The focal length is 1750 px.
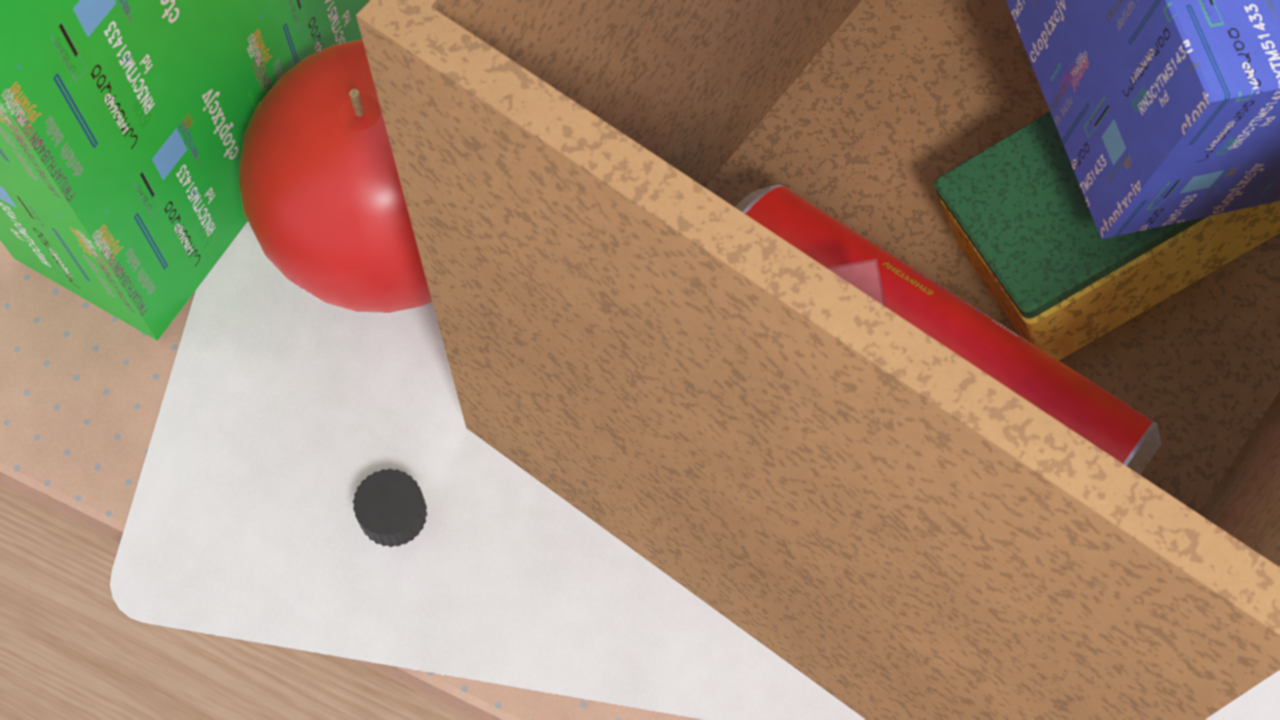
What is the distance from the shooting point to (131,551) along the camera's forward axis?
51.5 centimetres

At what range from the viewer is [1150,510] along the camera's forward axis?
289mm

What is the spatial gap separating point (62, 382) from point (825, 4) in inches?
10.40

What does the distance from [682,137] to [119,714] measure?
1.097 metres

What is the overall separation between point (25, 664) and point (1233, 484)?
3.998ft

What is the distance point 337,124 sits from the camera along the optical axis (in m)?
0.485

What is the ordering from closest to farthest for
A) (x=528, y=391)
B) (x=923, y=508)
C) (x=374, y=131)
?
1. (x=923, y=508)
2. (x=528, y=391)
3. (x=374, y=131)

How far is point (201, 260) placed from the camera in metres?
0.540

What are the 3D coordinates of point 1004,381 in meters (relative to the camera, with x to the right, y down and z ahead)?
(0.098, 0.006, 0.472)

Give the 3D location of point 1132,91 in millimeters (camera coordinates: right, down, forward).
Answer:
(122, -67, 435)

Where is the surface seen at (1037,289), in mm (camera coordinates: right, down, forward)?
(112, -20, 492)

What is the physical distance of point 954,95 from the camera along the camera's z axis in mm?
571

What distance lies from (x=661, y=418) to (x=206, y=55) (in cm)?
17.9

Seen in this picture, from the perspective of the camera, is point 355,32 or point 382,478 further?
point 355,32

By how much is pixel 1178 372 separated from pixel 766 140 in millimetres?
147

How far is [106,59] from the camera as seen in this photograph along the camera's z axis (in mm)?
440

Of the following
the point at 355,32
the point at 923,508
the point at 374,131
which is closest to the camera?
the point at 923,508

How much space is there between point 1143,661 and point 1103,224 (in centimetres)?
16.8

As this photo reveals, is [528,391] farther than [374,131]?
No

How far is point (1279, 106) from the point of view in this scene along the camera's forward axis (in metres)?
0.415

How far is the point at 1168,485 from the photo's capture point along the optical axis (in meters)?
0.519

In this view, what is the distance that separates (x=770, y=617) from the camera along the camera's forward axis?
0.475m
